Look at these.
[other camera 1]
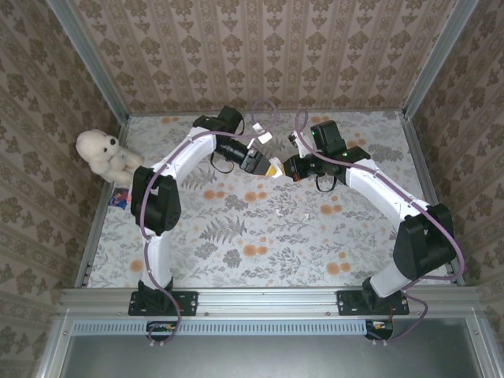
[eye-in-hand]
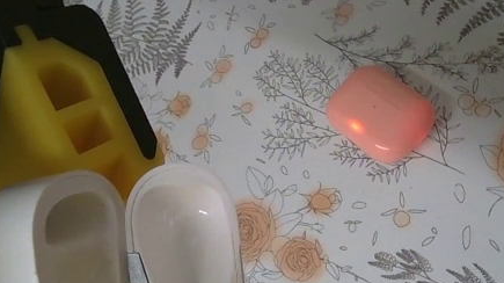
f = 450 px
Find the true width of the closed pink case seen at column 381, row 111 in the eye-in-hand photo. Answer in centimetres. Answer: 5.8 centimetres
